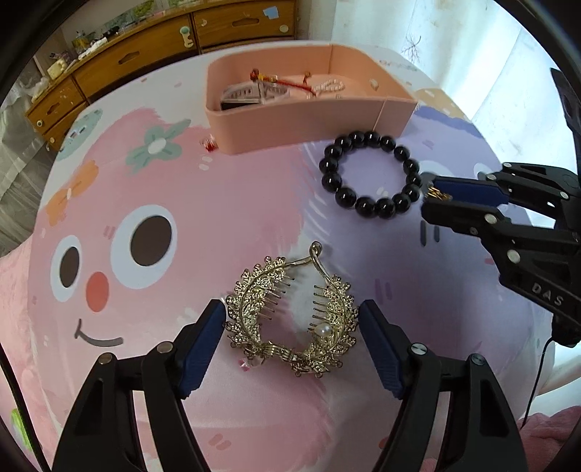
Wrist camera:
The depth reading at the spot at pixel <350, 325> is 11.6 cm.
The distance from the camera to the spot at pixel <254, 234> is 14.9 cm.
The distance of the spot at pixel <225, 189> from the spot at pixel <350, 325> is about 12.8 cm.
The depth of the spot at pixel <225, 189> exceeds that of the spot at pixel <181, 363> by 9.4 cm.
